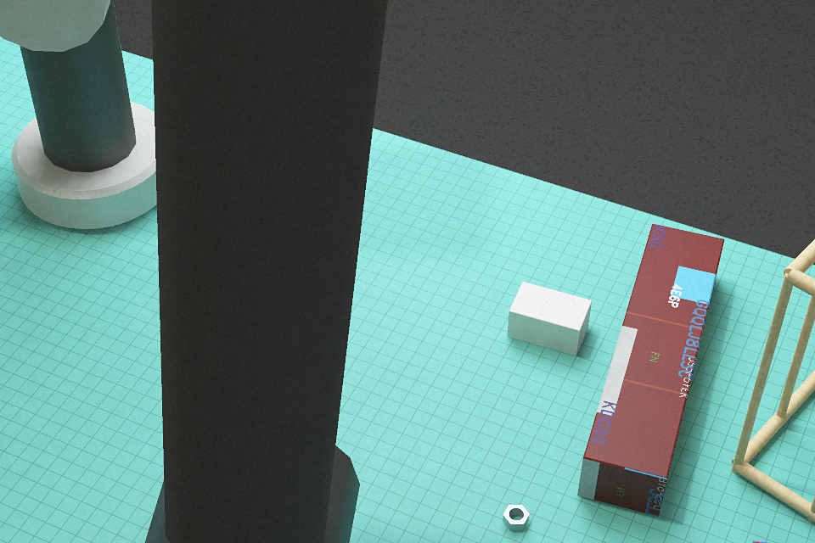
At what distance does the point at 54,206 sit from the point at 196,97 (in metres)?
0.553

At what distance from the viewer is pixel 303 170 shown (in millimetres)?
444

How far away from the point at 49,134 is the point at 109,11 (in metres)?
0.100

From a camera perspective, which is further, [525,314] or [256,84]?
[525,314]

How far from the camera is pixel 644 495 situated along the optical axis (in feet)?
2.606

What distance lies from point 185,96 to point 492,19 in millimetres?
1848

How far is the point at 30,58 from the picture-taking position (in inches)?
35.33

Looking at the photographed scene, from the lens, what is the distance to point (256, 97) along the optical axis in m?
0.419

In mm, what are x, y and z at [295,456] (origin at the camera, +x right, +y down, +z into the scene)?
(-44, 72, 553)

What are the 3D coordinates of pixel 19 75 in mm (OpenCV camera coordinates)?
(-296, -149, 1087)

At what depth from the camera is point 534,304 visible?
888 mm

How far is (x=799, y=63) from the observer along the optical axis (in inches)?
85.02

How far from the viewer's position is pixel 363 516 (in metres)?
0.804

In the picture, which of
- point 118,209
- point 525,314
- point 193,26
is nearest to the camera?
point 193,26

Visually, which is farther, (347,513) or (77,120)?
(77,120)

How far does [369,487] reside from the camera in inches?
32.21

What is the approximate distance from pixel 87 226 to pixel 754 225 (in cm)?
116.6
